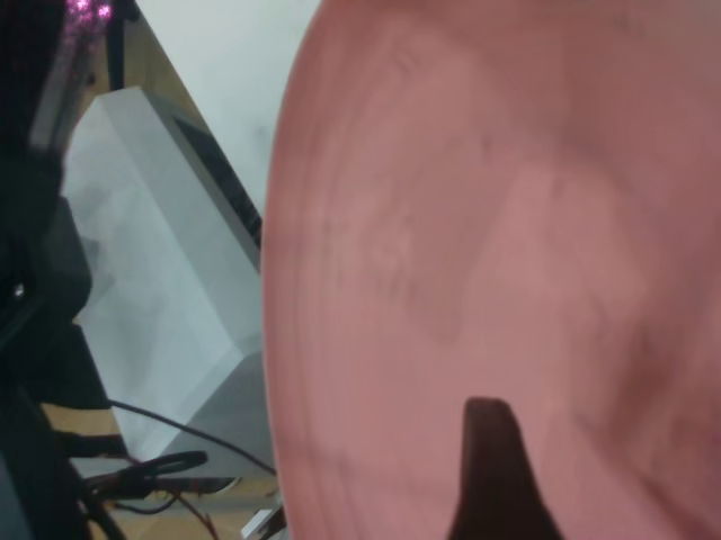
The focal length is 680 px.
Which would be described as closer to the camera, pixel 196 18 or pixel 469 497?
pixel 469 497

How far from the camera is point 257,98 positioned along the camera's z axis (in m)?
0.513

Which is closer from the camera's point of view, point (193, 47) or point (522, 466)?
point (522, 466)

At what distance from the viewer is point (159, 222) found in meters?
1.235

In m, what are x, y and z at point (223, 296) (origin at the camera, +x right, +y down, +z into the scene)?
(-0.208, 0.033, 1.089)

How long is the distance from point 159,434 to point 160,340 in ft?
0.510

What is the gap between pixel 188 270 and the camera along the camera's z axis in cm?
115.4

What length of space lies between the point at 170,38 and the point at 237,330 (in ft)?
1.747

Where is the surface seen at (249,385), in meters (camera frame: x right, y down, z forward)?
(-0.163, 0.171, 1.065)

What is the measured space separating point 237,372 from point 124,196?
484 mm

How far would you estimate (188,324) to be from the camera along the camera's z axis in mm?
1120

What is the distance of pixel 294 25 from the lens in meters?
0.503

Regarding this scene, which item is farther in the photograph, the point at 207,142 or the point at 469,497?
the point at 207,142

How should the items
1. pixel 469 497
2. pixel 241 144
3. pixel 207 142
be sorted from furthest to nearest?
pixel 207 142 → pixel 241 144 → pixel 469 497

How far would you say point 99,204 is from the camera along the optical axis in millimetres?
1359

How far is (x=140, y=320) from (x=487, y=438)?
1164mm

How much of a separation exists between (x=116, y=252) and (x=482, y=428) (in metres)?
1.268

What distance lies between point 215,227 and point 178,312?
0.508 ft

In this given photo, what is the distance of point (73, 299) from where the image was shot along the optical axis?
0.433 m

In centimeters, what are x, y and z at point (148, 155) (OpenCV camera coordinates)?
(-39.6, -23.1, 132.4)

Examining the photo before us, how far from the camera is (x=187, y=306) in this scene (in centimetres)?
113.2

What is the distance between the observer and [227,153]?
0.523 meters

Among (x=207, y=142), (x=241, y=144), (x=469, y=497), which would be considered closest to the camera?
(x=469, y=497)
